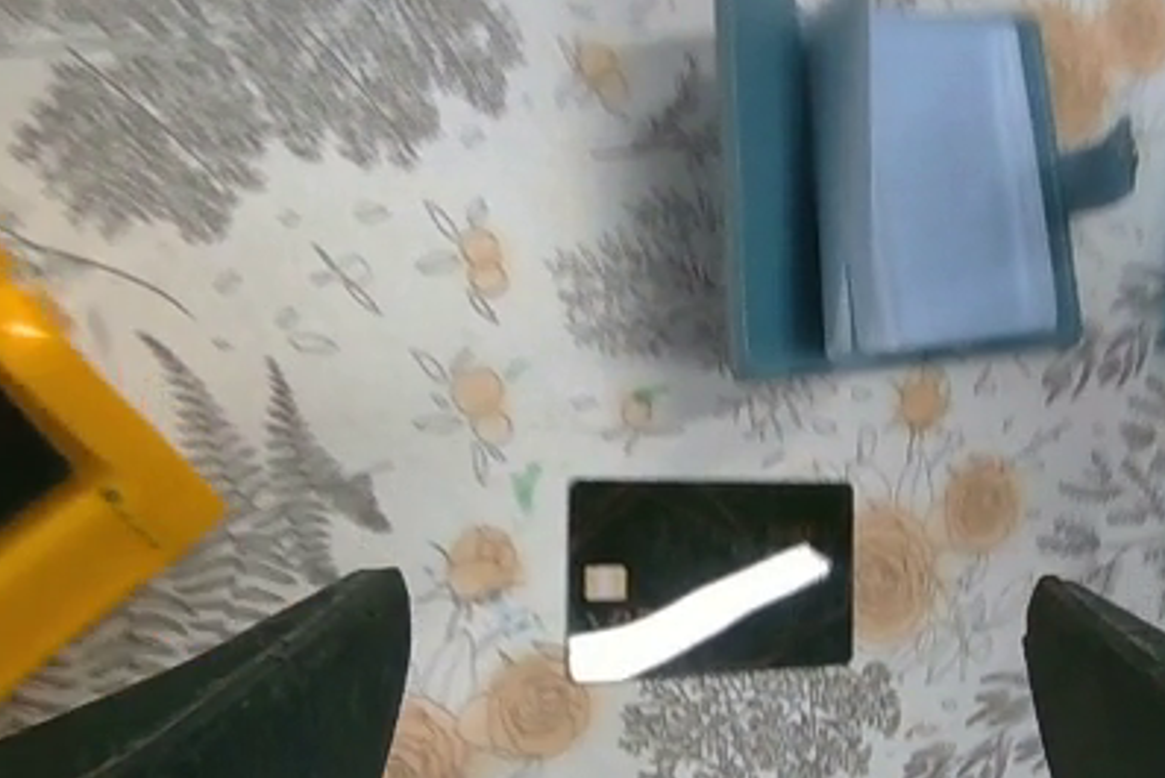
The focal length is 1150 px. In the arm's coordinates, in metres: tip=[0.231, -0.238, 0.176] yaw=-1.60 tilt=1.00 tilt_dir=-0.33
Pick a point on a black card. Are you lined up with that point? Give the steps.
Black card: pixel (696, 579)
Where the gripper would land, going straight down: (460, 570)
Gap right in the picture ≈ 0.064 m
Gap up in the picture ≈ -0.002 m
Picture right, in the arm's axes = (cos(yaw), sin(yaw)) = (cos(-1.60), sin(-1.60)) = (-0.029, -1.000)
Picture up, in the arm's axes = (-sin(yaw), cos(yaw)) = (1.000, -0.029)
Move = gap right × picture right + gap up × picture up = 0.064 × (-0.029, -1.000) + (-0.002) × (1.000, -0.029) = (-0.004, -0.064) m
Target = tip + move = (0.231, -0.238) + (-0.004, -0.064) = (0.227, -0.302) m
Length of the move = √((-0.004)² + (-0.064)²) = 0.064 m
Lined up (within 0.02 m)? 0.064 ≥ 0.02, so no
